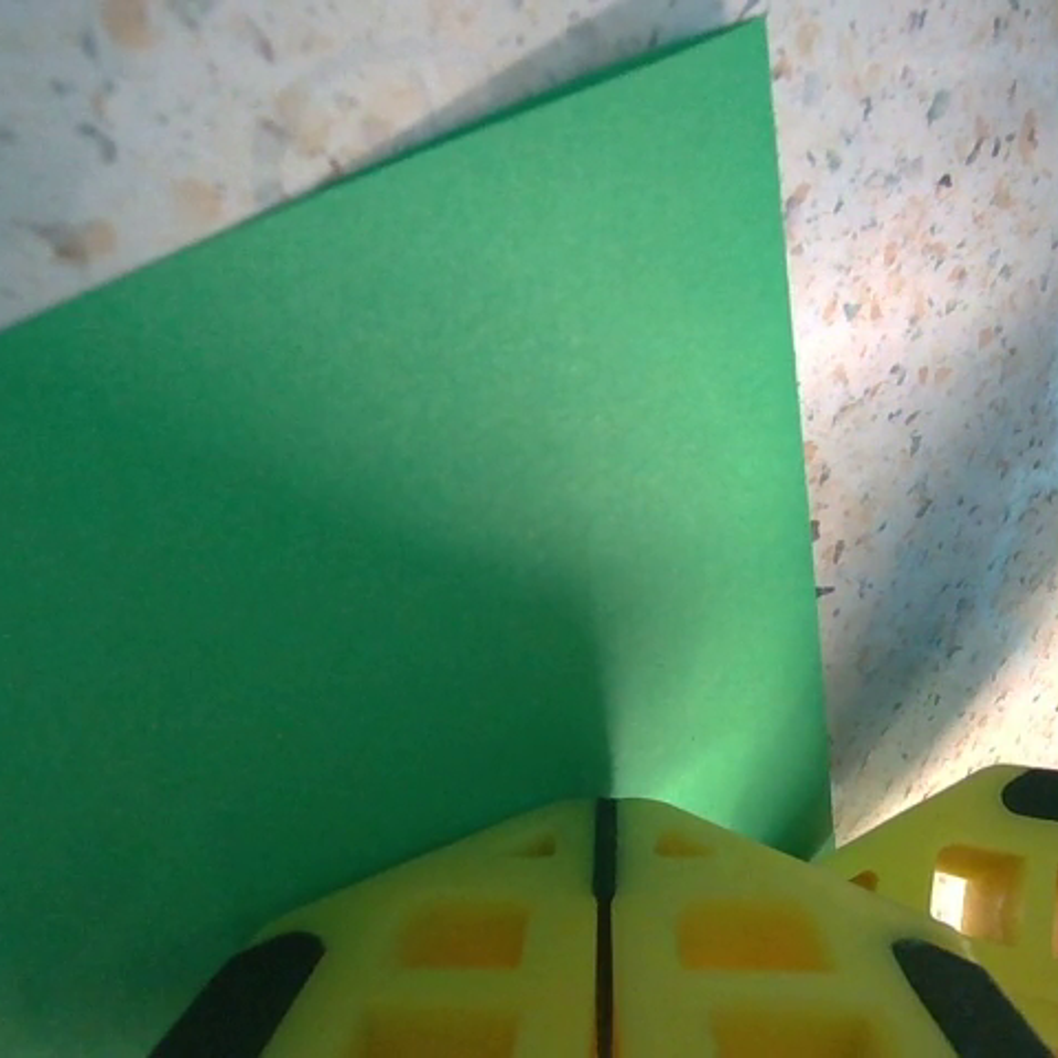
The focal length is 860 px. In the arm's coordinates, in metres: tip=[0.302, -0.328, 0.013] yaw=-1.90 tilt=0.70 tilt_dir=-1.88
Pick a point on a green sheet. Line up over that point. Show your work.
Green sheet: pixel (375, 530)
Where the gripper would land: (596, 835)
Offset right in the picture ~ -0.022 m
Offset up in the picture ~ 0.044 m
Picture right, in the arm's axes = (cos(yaw), sin(yaw)) = (cos(-1.90), sin(-1.90)) = (-0.323, -0.946)
Picture up, in the arm's axes = (-sin(yaw), cos(yaw)) = (0.946, -0.323)
Move = offset right * picture right + offset up * picture up = -0.022 * (-0.323, -0.946) + 0.044 * (0.946, -0.323) = (0.049, 0.007) m
Goal = tip + move = (0.302, -0.328) + (0.049, 0.007) = (0.351, -0.321) m
Distance to move = sqrt(0.049**2 + 0.007**2) = 0.049 m
Lined up to begin with (within 0.02 m)? 0.049 >= 0.02, so no
